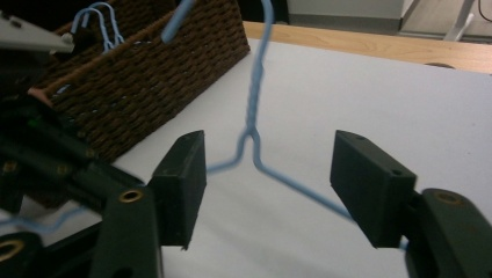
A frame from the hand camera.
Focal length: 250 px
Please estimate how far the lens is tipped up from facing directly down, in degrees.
approximately 44 deg
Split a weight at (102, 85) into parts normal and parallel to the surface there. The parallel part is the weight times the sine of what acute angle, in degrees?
approximately 88 deg
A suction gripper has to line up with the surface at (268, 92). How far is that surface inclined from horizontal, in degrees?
approximately 0 deg
